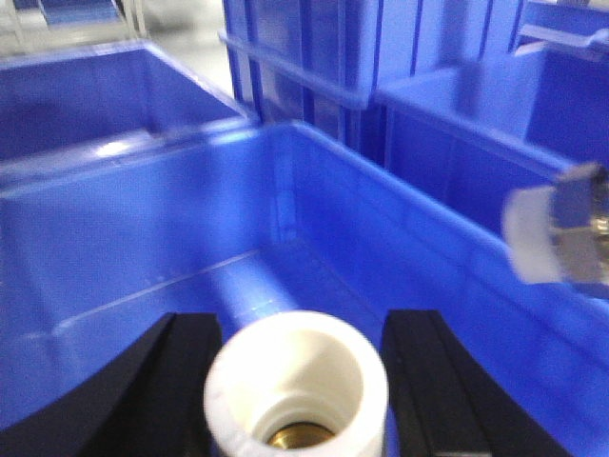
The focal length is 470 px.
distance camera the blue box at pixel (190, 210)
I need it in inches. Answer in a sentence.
Seen from the camera, the blue box at pixel (190, 210) lies at a depth of 20 inches.
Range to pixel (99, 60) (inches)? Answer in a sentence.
Seen from the camera, pixel (99, 60) lies at a depth of 32 inches.
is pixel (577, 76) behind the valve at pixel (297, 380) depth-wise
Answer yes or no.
Yes.
